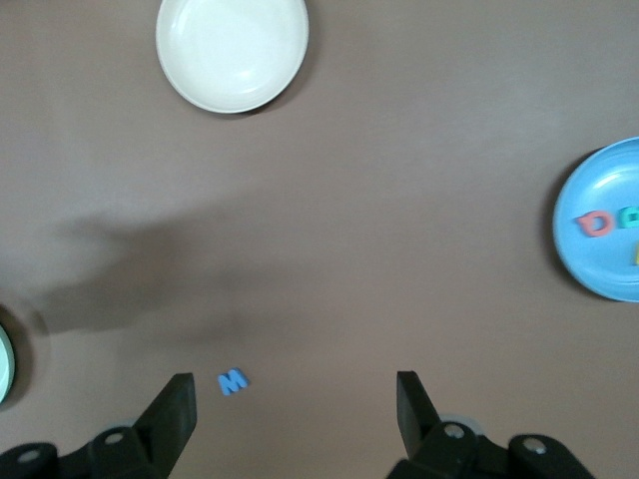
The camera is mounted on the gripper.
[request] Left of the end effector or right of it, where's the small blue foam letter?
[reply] Left!
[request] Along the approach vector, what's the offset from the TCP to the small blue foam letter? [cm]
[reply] 37.4 cm ahead.
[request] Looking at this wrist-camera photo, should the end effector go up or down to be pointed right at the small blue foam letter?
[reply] I'd say down.
